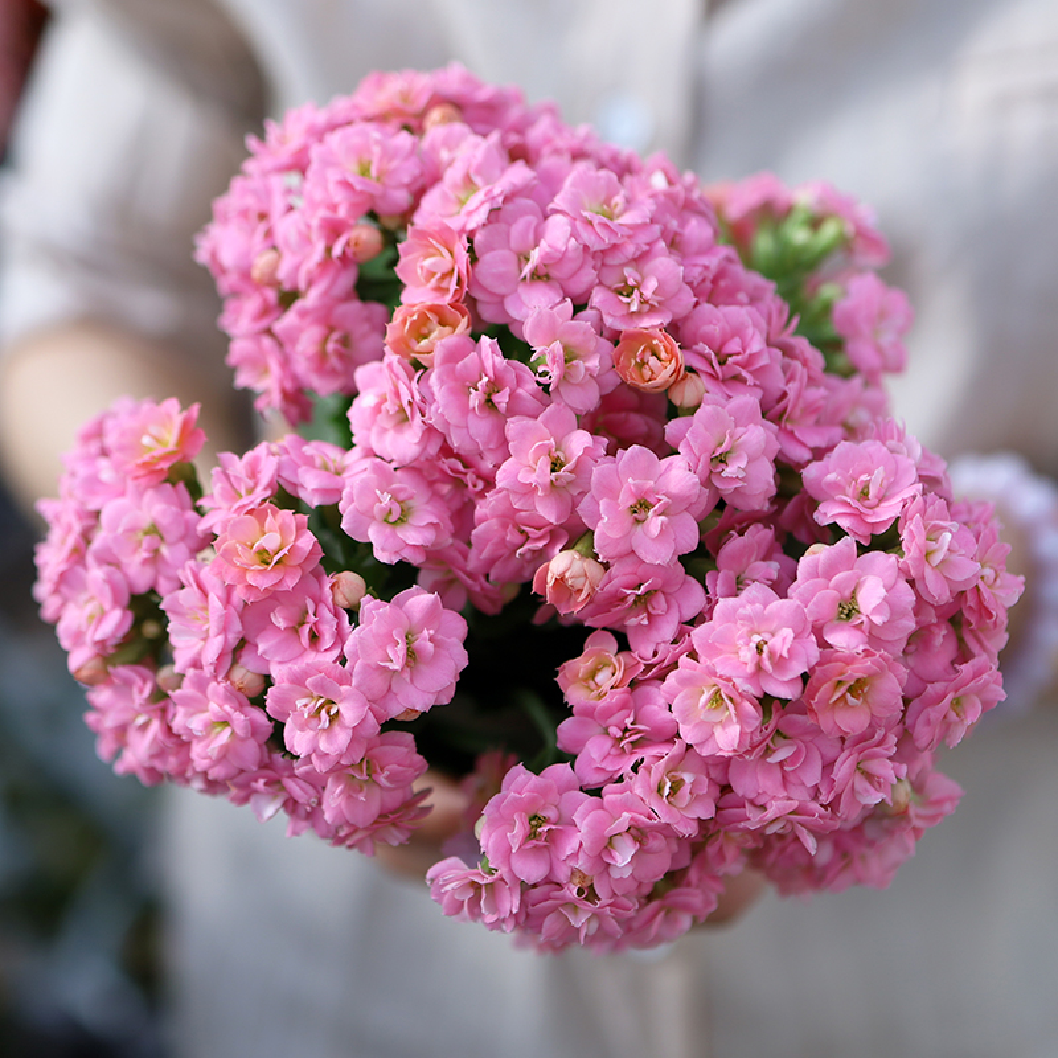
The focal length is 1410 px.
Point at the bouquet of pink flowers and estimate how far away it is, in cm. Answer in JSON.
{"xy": [540, 524], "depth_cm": 25.3}
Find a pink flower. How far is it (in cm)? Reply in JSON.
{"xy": [406, 652], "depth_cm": 25.0}
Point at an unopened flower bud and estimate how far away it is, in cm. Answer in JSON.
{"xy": [425, 329], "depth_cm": 26.1}
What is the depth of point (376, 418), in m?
0.26
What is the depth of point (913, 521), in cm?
24.9
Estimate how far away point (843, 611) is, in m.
0.25
